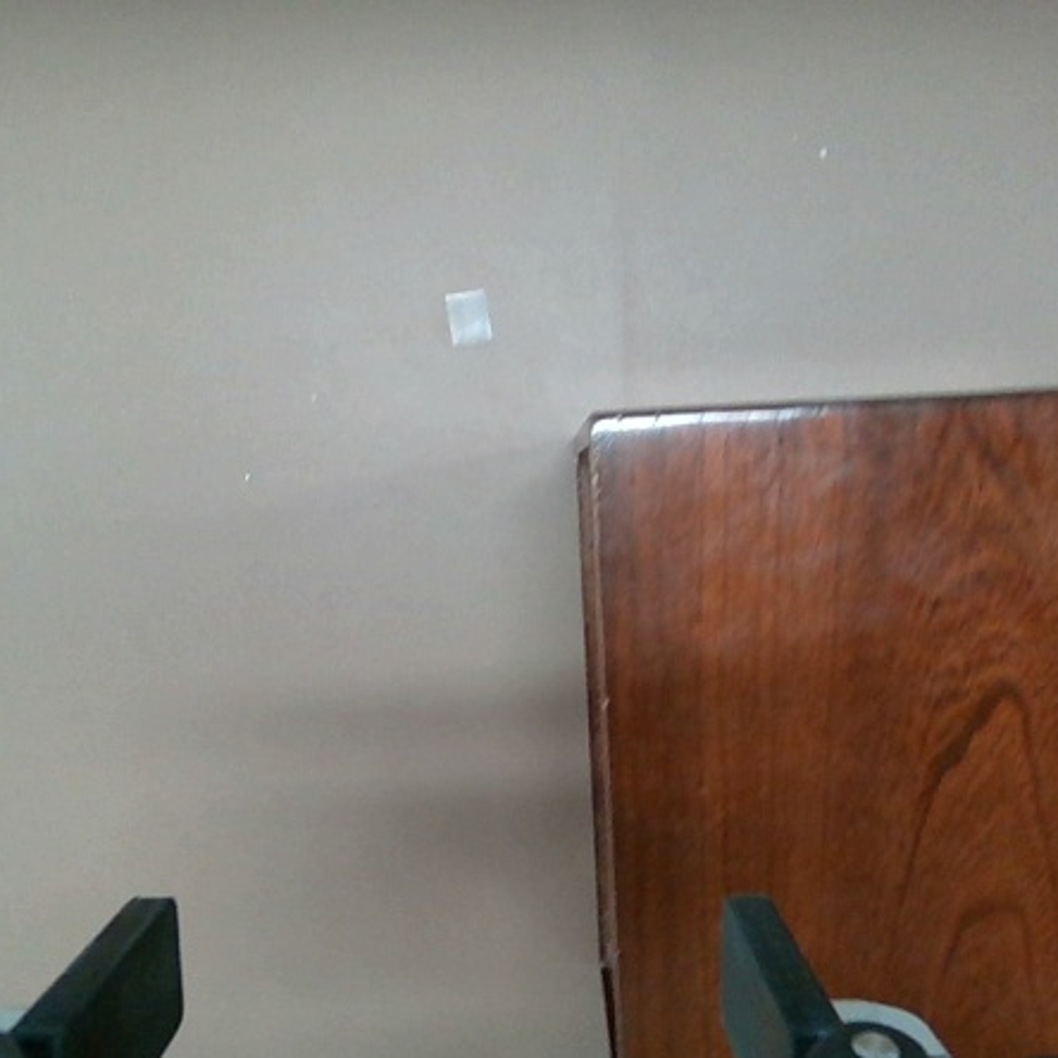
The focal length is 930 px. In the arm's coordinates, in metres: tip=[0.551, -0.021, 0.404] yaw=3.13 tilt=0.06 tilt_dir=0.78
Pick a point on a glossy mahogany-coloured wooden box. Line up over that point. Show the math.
Glossy mahogany-coloured wooden box: pixel (923, 649)
Where the gripper would land: (521, 597)
Error right in the image ≈ 0.164 m
Error up in the image ≈ 0.008 m, after correcting for the viewing angle (in raw pixels, the point is below the landing spot)
Image right, in the arm's axes = (cos(yaw), sin(yaw)) = (cos(3.13), sin(3.13)) = (-1.000, 0.012)
Image up, in the arm's axes = (-sin(yaw), cos(yaw)) = (-0.012, -1.000)
Move = error right × image right + error up × image up = 0.164 × (-1.000, 0.012) + 0.008 × (-0.012, -1.000) = (-0.164, -0.006) m
Goal = tip + move = (0.551, -0.021) + (-0.164, -0.006) = (0.387, -0.027) m
Length of the move = √((-0.164)² + (-0.006)²) = 0.164 m
Lined up already (within 0.02 m)? 0.164 ≥ 0.02, so no
